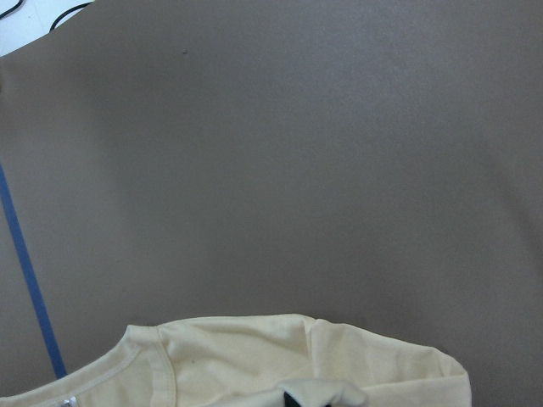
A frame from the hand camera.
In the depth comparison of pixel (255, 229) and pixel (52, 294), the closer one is pixel (255, 229).
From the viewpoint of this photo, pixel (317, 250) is 24.4 cm away.
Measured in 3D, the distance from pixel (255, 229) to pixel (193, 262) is 5.0 cm.
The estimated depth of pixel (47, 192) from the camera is 30.6 cm.
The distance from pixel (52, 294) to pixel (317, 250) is 20.7 cm.
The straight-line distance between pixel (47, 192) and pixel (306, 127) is 20.8 cm.
